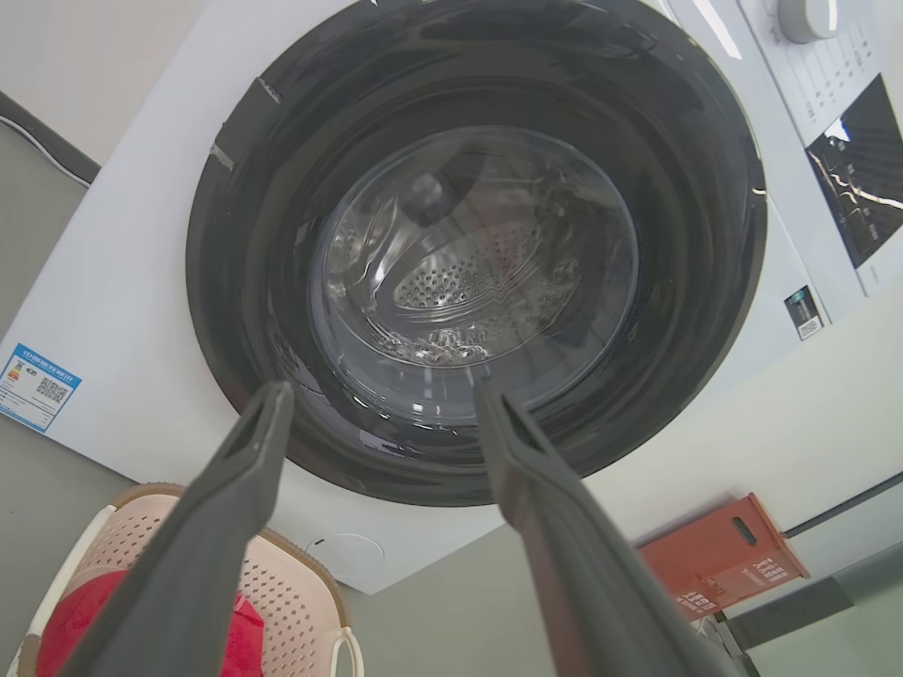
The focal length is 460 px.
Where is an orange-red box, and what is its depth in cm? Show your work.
Pixel: (720, 556)
Opposite edges: (699, 516), (743, 600)
Size in pixels = sqrt((743 - 699)**2 + (600 - 516)**2) = 95 px
Actual size ~ 26.0 cm
Distance from the camera = focal length * actual size / size in pixels = 460 * 26.0 / 95 = 125.9 cm
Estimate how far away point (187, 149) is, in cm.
32.1
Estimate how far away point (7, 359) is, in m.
0.416
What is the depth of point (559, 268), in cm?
41.9
